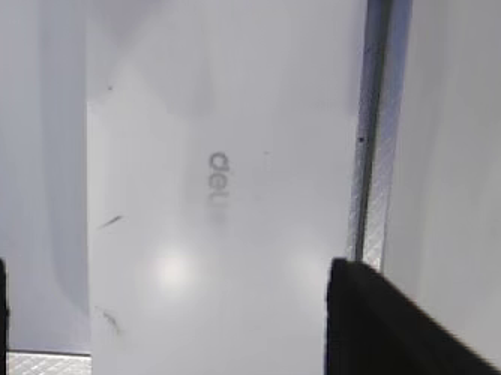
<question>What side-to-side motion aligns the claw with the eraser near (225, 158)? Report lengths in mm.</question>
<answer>I'd say 15 mm to the right.</answer>
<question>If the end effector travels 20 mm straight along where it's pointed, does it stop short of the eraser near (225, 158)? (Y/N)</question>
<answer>Y</answer>
